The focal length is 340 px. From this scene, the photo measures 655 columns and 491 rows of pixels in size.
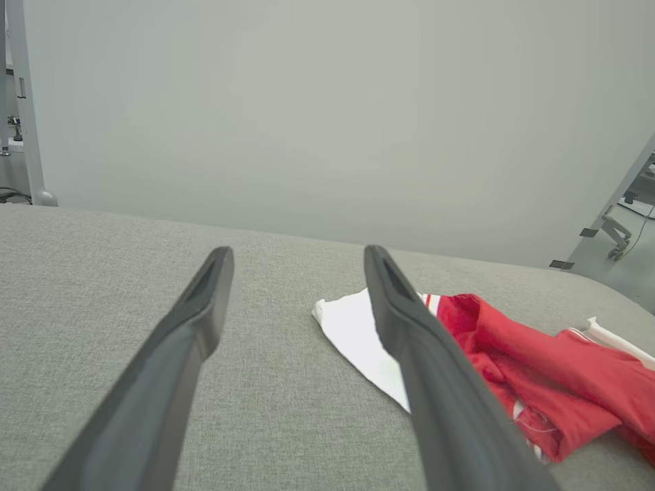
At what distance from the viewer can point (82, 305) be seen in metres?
0.251

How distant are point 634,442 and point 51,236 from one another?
1.868 ft

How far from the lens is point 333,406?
24.5 cm

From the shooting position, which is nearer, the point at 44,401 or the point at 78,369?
the point at 44,401

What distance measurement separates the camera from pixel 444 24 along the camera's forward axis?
55.5cm

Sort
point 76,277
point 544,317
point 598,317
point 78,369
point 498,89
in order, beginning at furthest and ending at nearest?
point 498,89, point 598,317, point 544,317, point 76,277, point 78,369

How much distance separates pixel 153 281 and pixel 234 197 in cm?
39.0

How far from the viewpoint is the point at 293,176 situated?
2.156 feet

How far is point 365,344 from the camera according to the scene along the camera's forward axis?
0.301 metres

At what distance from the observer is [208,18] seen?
0.494 metres

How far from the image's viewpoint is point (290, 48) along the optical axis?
1.760ft

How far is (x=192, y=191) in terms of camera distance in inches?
25.27

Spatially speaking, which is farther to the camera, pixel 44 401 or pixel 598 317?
pixel 598 317

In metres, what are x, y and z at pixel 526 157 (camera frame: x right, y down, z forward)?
(0.396, -0.177, 0.709)

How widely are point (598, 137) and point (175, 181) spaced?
2.777 ft

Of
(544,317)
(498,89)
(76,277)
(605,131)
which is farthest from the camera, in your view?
(605,131)

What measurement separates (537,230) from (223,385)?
808 millimetres

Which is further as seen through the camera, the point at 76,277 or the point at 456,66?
the point at 456,66

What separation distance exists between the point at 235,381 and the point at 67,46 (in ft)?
1.993

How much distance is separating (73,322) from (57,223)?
0.178m

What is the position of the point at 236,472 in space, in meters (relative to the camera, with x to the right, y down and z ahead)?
(-0.053, 0.133, 0.191)

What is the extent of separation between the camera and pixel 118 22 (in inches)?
18.63

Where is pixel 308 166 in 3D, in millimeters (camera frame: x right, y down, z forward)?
(-37, -156, 651)
